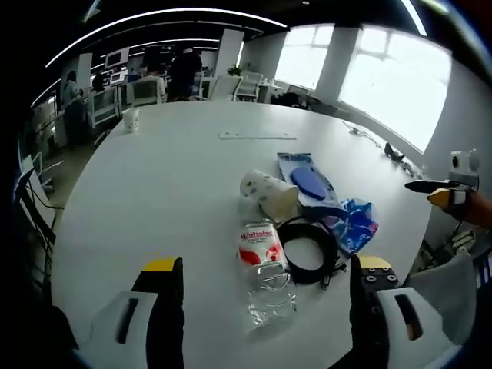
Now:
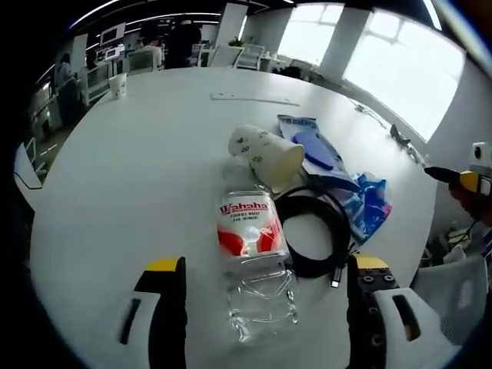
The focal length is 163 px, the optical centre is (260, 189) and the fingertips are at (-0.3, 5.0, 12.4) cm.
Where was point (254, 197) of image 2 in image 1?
[263, 227]
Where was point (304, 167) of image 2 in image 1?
[299, 201]
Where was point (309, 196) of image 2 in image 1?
[304, 223]
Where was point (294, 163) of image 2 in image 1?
[291, 200]
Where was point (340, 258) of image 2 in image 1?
[328, 269]
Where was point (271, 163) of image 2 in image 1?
[273, 201]
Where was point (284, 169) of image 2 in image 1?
[283, 205]
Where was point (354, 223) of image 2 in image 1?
[341, 241]
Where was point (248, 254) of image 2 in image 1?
[261, 263]
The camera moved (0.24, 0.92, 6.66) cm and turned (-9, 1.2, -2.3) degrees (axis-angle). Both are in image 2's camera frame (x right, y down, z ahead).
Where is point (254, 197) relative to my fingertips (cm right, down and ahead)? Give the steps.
Match in image 1: (263, 227)
Lens distortion: small
Without the rotation = (263, 227) rotated by (9, -1.2, 2.3) degrees = (259, 201)
Parallax in x = 259 - 254 = 5 px, too small to triangulate
Estimated depth: about 13.1 cm
Right of the camera = (x - centre x) * depth / focal length = (254 - 260) * 13.1 / 163 = -0.5 cm
Down from the camera = (y - centre y) * depth / focal length = (197 - 189) * 13.1 / 163 = 0.6 cm
From the fingertips = (right, down, depth) - fingertips = (-0.5, 0.6, 13.1) - (-0.3, 5.0, 12.4) = (-0.2, -4.4, 0.7) cm
Between the fingers? no
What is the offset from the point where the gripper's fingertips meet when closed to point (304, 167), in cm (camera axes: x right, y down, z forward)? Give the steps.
Match in image 1: (299, 201)
Lens distortion: small
Without the rotation = (299, 201) rotated by (9, -1.2, 2.3) degrees = (295, 177)
Parallax in y = 177 - 167 = 10 px
Pixels from centre = 177 - 189 = -12 px
Depth = (focal length * move down - pixels from centre * move ahead) / parallax = (163 * 0.92 - (-12) * 6.66) / 10 = (149.96 - (-79.92)) / 10 = 229.88 / 10 = 23.0 cm
Right of the camera = (x - centre x) * depth / focal length = (304 - 260) * 23.0 / 163 = 6.2 cm
Down from the camera = (y - centre y) * depth / focal length = (167 - 189) * 23.0 / 163 = -3.1 cm
From the fingertips = (right, down, depth) - fingertips = (6.2, -3.1, 23.0) - (-0.3, 5.0, 12.4) = (6.5, -8.1, 10.6) cm
Between the fingers? no
